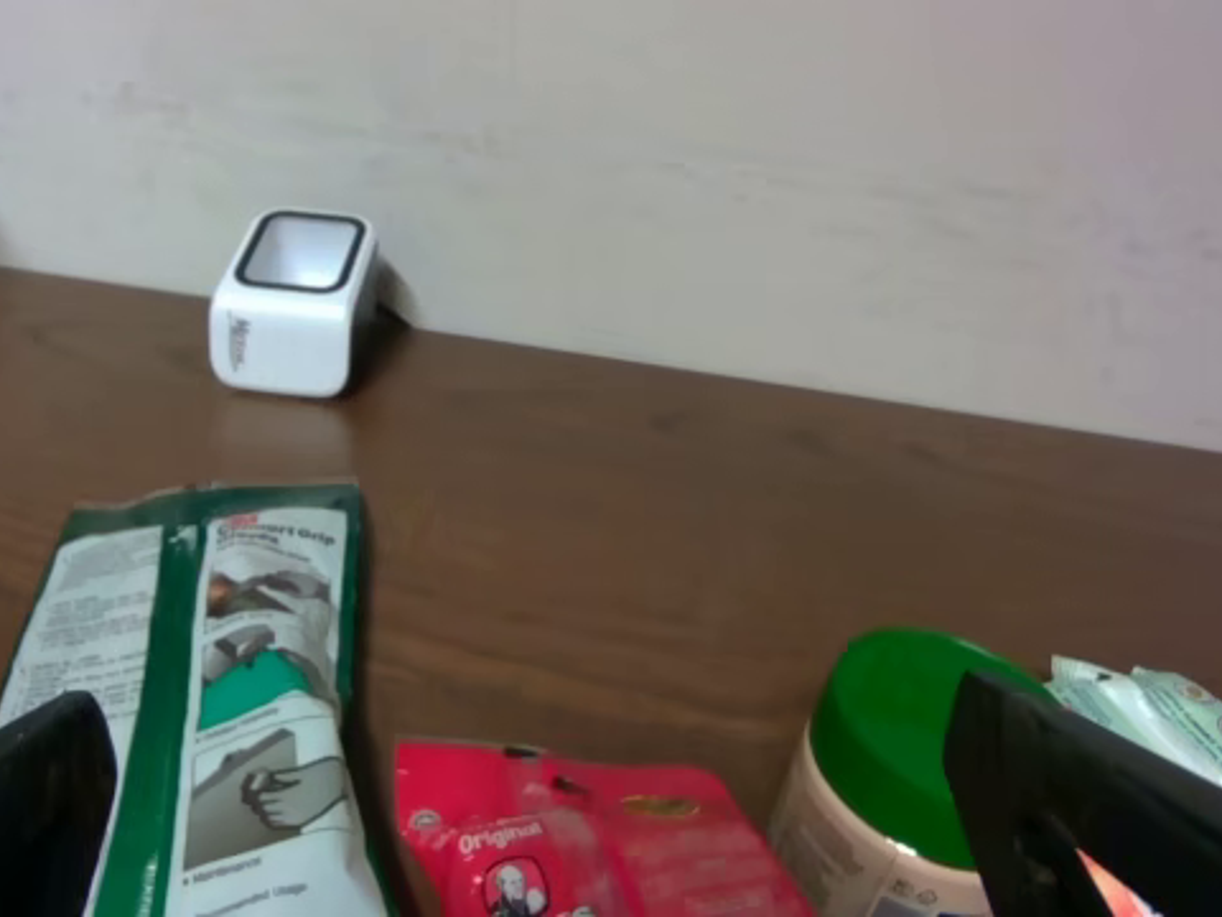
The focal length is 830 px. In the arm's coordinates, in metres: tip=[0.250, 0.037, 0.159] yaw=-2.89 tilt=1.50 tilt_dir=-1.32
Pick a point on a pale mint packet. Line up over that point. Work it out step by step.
Pale mint packet: at (1146, 704)
Going straight down, the gripper lands: below the image
Error right in the image ≈ 0.227 m
Error up in the image ≈ 0.143 m
Image right, in the arm's axes = (cos(yaw), sin(yaw)) = (cos(-2.89), sin(-2.89)) = (-0.969, -0.249)
Image up, in the arm's axes = (-sin(yaw), cos(yaw)) = (0.249, -0.969)
Move = error right × image right + error up × image up = 0.227 × (-0.969, -0.249) + 0.143 × (0.249, -0.969) = (-0.184, -0.195) m
Goal = tip + move = (0.250, 0.037) + (-0.184, -0.195) = (0.066, -0.158) m
Length of the move = √((-0.184)² + (-0.195)²) = 0.268 m
Lined up before the move (within 0.02 m)? 0.268 ≥ 0.02, so no
